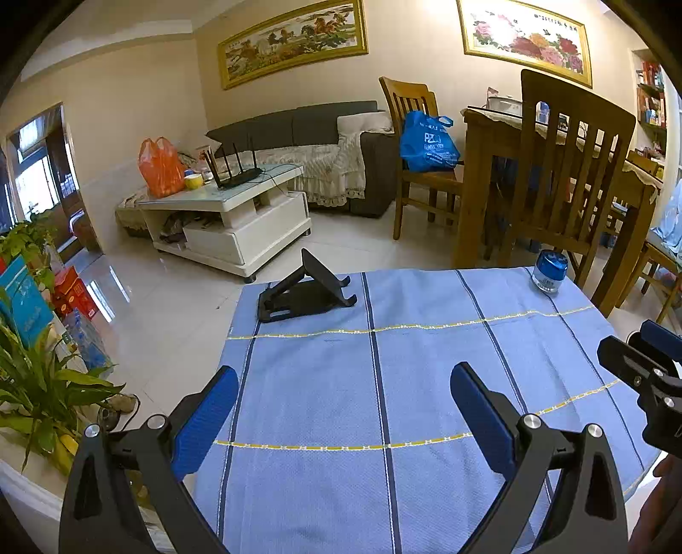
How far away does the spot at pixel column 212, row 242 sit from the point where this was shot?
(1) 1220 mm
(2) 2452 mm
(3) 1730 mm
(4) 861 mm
1
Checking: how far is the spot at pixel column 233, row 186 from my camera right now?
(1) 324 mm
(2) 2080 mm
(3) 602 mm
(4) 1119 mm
4
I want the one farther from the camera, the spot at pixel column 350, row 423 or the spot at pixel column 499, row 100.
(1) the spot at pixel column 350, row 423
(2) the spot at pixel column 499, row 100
2
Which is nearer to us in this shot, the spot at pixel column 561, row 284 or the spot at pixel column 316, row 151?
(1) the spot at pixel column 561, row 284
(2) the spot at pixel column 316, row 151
1
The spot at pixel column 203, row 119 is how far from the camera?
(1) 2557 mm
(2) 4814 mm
1
